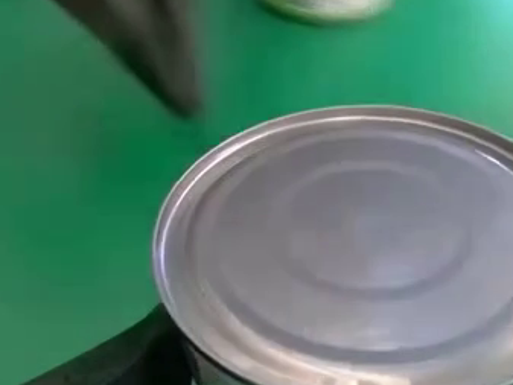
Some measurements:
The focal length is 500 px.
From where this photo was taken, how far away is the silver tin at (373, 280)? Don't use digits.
Nine centimetres.

